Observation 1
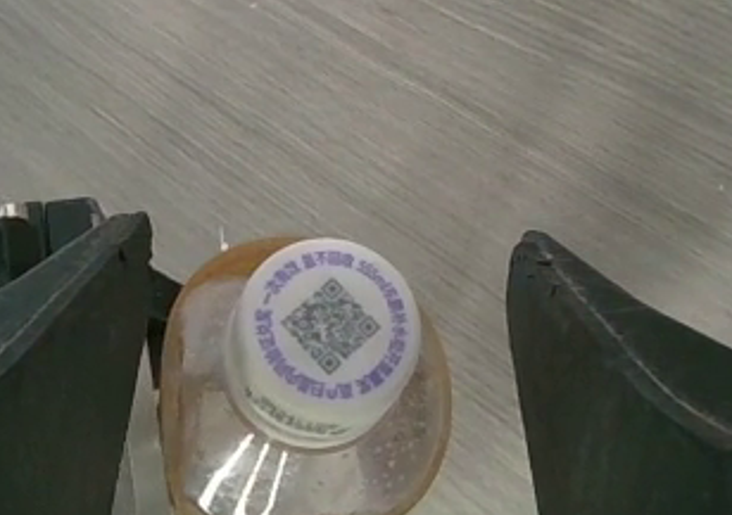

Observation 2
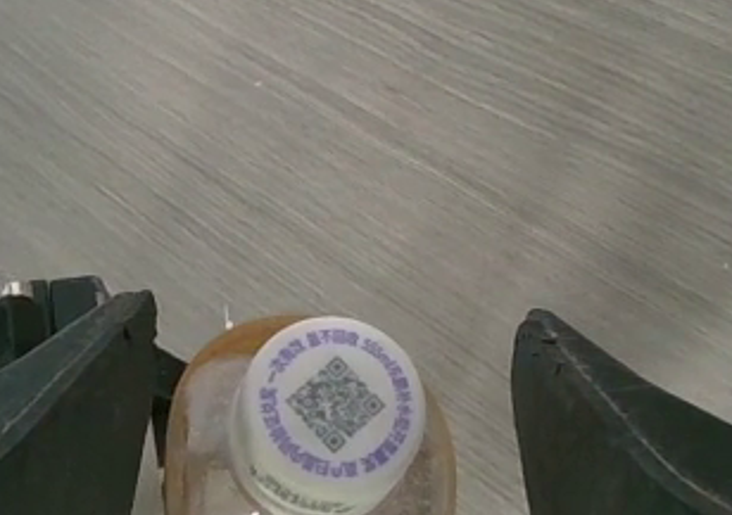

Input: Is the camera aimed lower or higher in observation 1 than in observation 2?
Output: lower
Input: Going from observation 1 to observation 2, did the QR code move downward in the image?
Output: yes
